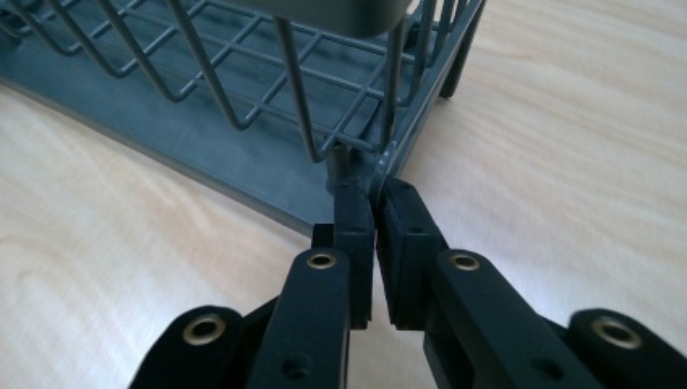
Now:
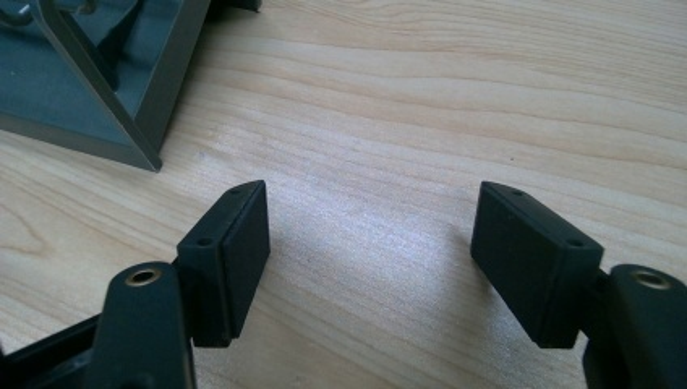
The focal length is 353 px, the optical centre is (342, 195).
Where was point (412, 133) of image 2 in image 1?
out of view
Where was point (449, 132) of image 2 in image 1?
out of view
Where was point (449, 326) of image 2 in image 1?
out of view
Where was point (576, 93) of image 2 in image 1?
out of view
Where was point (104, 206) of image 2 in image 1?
out of view
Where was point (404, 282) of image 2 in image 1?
out of view
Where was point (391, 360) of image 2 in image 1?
out of view
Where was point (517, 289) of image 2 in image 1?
on the gripper
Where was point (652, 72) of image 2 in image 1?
out of view
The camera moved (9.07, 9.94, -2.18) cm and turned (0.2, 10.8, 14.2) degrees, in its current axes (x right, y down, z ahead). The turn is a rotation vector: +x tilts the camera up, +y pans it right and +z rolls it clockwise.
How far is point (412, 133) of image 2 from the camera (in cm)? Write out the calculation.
Match in image 1: out of view, so can't triangulate
Depth by eye ≈ 12.6 cm
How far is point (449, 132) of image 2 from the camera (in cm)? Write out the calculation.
Match in image 1: out of view, so can't triangulate
Depth by eye ≈ 12.7 cm
